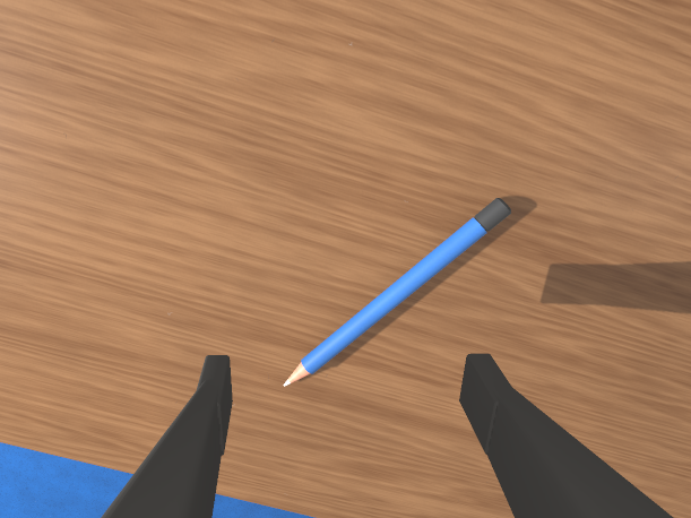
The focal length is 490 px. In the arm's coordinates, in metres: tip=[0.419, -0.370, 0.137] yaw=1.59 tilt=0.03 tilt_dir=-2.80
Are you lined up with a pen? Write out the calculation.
Pen: at (403, 287)
Where the gripper would land: (329, 280)
Offset right in the image: about 0.032 m
Offset up in the image: about -0.001 m
Image right, in the arm's axes = (cos(yaw), sin(yaw)) = (cos(1.59), sin(1.59)) = (-0.019, 1.000)
Image up, in the arm's axes = (-sin(yaw), cos(yaw)) = (-1.000, -0.019)
Move = offset right * image right + offset up * image up = 0.032 * (-0.019, 1.000) + (-0.001) * (-1.000, -0.019) = (0.000, 0.032) m
New position = tip + move = (0.419, -0.370) + (0.000, 0.032) = (0.419, -0.338) m
Distance to move = sqrt(0.000^2 + 0.032^2) = 0.032 m
Lined up (within 0.02 m)? 0.032 >= 0.02, so no
